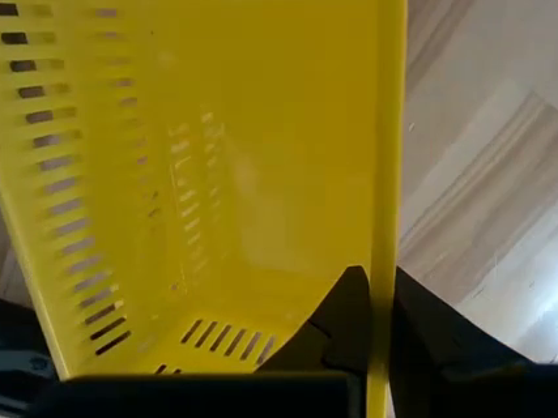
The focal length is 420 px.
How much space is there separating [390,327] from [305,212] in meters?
0.130

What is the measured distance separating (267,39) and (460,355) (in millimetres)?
162

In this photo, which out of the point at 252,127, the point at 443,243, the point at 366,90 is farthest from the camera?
the point at 443,243

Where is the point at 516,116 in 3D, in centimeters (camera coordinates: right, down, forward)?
(12.6, -4.9, 21.1)

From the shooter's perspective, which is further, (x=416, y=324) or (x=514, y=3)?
(x=514, y=3)

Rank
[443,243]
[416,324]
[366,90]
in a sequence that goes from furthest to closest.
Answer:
[443,243]
[366,90]
[416,324]

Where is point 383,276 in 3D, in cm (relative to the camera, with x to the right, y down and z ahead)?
(2.2, 1.4, 8.6)

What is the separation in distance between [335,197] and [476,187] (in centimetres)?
9.1

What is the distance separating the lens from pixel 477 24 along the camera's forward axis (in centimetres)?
19.2

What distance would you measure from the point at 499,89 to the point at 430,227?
3.37 inches

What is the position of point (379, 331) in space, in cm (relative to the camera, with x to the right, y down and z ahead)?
(2.1, 2.5, 8.5)

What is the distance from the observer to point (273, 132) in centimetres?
20.1

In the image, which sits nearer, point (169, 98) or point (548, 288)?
point (169, 98)

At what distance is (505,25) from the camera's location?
0.627 ft

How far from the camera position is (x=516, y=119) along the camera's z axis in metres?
0.211

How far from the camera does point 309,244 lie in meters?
0.214

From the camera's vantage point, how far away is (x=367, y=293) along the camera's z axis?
8.6 cm

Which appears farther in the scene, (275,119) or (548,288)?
(548,288)

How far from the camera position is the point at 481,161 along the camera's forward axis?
22.3 cm

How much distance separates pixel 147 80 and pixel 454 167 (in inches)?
6.32

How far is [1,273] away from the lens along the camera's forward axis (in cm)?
26.8

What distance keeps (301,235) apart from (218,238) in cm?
4.4

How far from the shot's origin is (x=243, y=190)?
0.218 m
